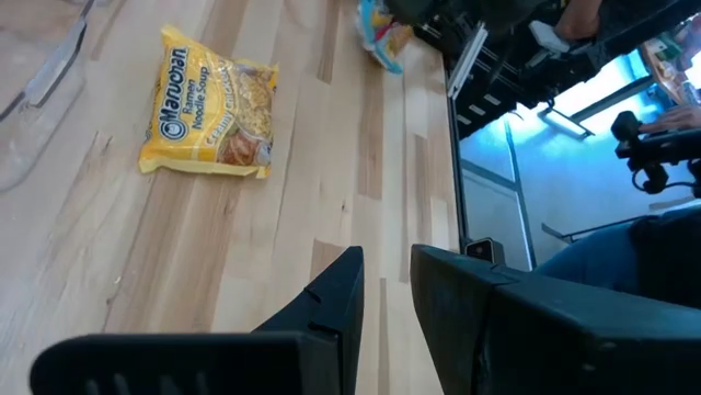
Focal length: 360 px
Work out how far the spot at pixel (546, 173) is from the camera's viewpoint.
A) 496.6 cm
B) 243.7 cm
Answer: B)
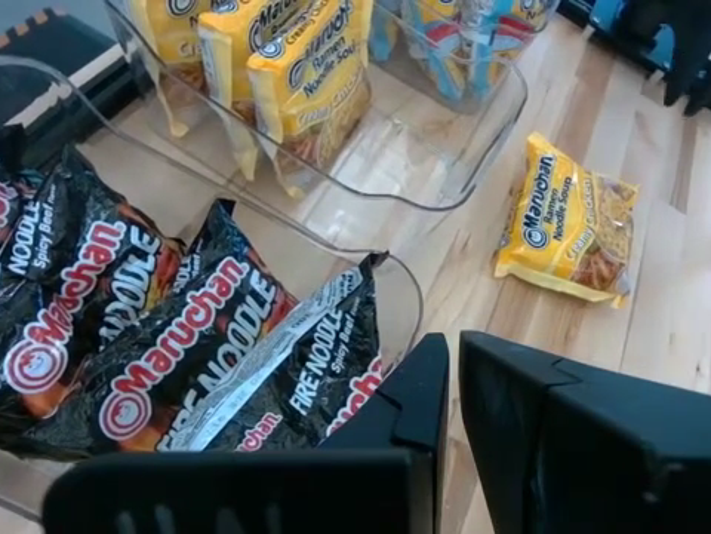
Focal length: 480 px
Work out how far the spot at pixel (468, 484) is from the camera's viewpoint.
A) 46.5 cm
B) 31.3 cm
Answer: B)
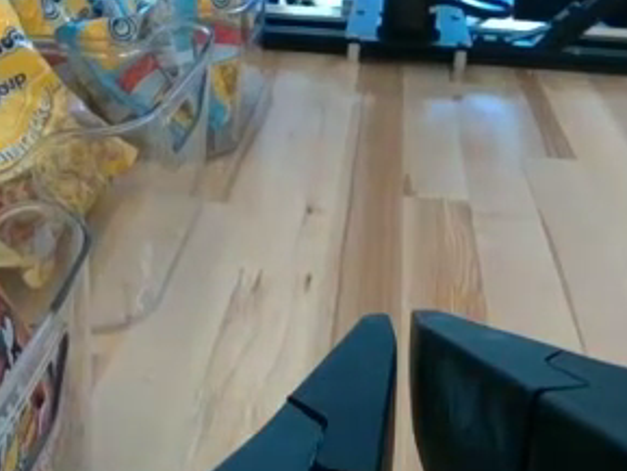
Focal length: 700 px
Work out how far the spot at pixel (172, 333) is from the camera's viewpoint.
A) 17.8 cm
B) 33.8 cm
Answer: B)
